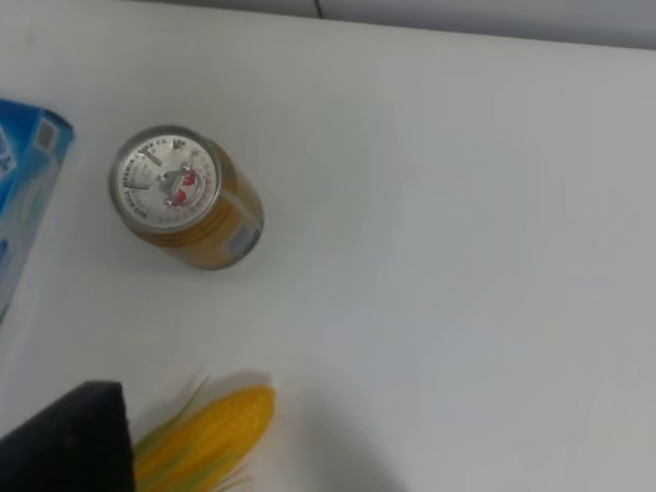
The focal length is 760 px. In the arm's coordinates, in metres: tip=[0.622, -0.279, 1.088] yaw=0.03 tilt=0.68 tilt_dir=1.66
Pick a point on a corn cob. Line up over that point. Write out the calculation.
Corn cob: pixel (186, 458)
Where the gripper would land: (440, 465)
Offset right in the picture ≈ -0.141 m
Offset up in the picture ≈ 0.005 m
Picture right, in the arm's axes = (cos(yaw), sin(yaw)) = (cos(0.03), sin(0.03)) = (1.000, 0.030)
Picture up, in the arm's axes = (-sin(yaw), cos(yaw)) = (-0.030, 1.000)
Move = offset right × picture right + offset up × picture up = -0.141 × (1.000, 0.030) + 0.005 × (-0.030, 1.000) = (-0.141, 0.001) m
Target = tip + move = (0.622, -0.279) + (-0.141, 0.001) = (0.481, -0.278) m
Length of the move = √((-0.141)² + 0.001²) = 0.141 m
Lined up already (within 0.02 m)? 0.141 ≥ 0.02, so no
